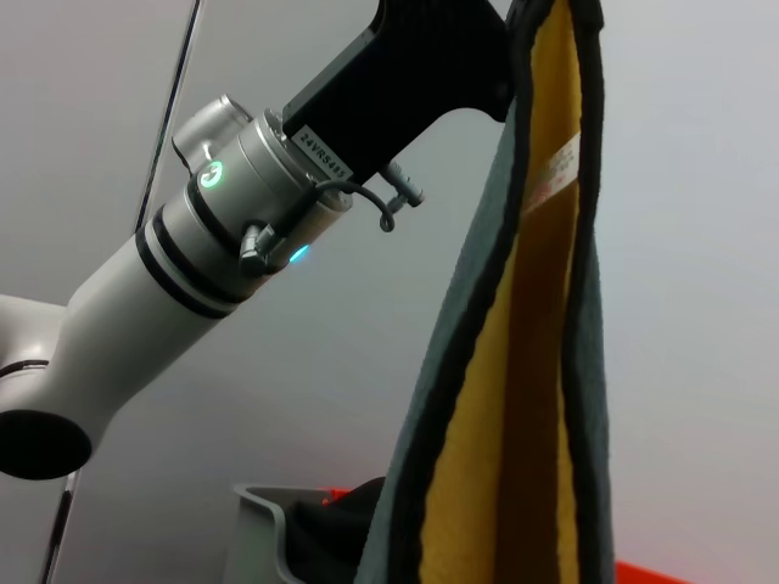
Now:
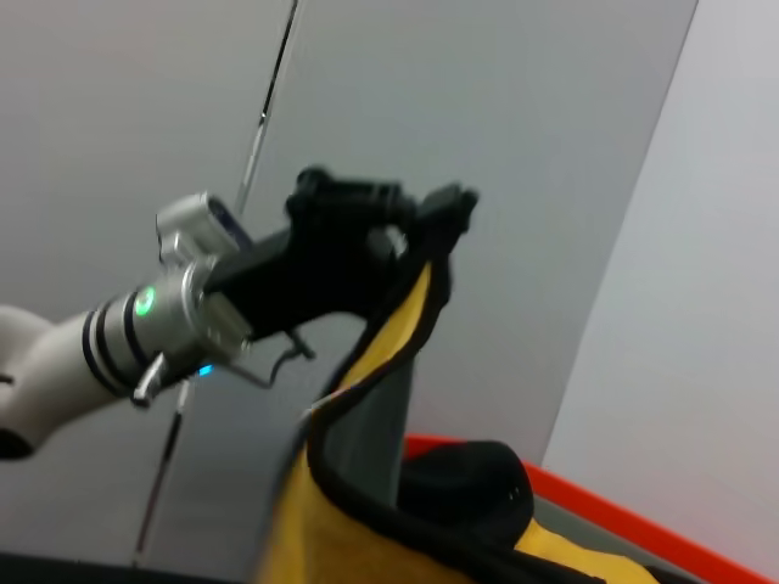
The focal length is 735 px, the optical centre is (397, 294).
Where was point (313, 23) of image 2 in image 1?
[199, 73]
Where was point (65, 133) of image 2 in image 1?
out of view
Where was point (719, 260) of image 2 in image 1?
[625, 285]
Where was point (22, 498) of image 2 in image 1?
out of view
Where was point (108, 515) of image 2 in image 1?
out of view
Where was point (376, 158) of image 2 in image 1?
hidden
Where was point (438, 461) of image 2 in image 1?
[368, 502]
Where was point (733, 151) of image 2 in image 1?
[622, 182]
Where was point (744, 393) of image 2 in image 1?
[669, 409]
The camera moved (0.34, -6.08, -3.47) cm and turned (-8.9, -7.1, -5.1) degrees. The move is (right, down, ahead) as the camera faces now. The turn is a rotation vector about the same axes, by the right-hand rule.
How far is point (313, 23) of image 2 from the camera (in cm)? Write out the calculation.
Match in image 1: (199, 73)
Lens distortion: small
With the camera's turn undone = (199, 73) rotated by (8.9, 7.1, 5.1) degrees = (311, -65)
Disparity in y = -65 - 23 = -88 px
Pixels from centre = -65 - 294 = -359 px
Depth = (focal length * move down - pixels from centre * move ahead) / disparity = (735 * (-6.08) - (-359) * (-3.47)) / (-88) = (-4468.8 - 1245.73) / (-88) = -5714.53 / (-88) = 64.9 cm
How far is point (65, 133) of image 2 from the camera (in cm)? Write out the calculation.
Match in image 1: out of view, so can't triangulate
Depth by eye: about 59.9 cm
